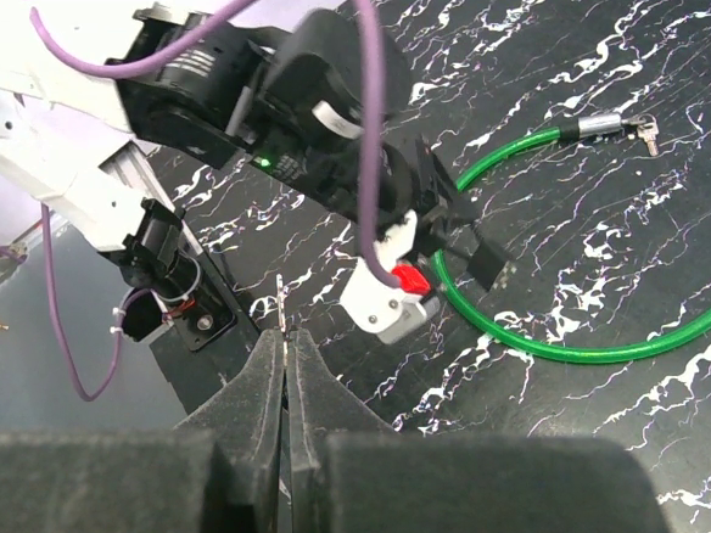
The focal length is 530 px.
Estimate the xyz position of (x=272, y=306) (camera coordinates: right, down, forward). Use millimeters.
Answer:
(-100, 47, 617)

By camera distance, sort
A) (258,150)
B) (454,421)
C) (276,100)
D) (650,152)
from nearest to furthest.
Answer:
(276,100) < (258,150) < (454,421) < (650,152)

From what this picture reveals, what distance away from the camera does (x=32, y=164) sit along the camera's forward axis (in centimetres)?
43.3

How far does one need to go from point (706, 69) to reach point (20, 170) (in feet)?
2.319

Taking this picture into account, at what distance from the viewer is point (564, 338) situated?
20.22 inches

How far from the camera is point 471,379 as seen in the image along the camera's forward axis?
1.697 ft

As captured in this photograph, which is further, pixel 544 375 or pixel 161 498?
pixel 544 375

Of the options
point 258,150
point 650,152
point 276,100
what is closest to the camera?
point 276,100

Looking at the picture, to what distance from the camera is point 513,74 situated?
68.9 cm

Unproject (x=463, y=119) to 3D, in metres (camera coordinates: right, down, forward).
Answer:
(0.130, -0.181, 0.675)

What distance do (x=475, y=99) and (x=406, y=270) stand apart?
0.446m

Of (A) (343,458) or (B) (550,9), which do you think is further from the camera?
(B) (550,9)

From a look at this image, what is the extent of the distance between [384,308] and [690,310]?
320 mm

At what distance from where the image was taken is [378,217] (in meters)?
0.366

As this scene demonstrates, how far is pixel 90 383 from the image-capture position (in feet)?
2.073

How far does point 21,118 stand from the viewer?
0.424m

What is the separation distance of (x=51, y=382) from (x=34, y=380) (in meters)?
0.032

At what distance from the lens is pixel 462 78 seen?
70.9 centimetres

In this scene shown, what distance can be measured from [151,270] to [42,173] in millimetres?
157

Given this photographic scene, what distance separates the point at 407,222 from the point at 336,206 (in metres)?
0.050

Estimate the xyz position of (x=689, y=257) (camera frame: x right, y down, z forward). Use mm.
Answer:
(304, -8, 521)

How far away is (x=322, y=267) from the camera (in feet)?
2.050

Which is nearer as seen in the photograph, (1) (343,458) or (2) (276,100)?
(1) (343,458)
